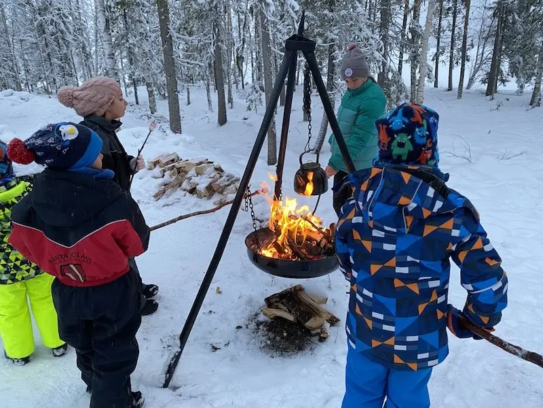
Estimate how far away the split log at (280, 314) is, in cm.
369.9
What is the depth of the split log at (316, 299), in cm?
390.8
